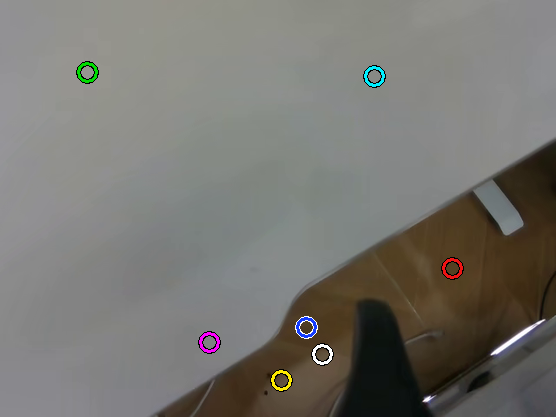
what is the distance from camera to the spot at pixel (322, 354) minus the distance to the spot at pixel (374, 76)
0.808 m
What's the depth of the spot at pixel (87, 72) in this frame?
0.533 m
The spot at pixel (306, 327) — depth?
1.368 m
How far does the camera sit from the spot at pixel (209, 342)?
0.448 m
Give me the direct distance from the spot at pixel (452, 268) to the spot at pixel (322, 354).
0.432 m
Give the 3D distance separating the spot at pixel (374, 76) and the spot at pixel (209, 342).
0.304 m
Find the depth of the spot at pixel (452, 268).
1.461 m
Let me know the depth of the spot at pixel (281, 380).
1.325 m
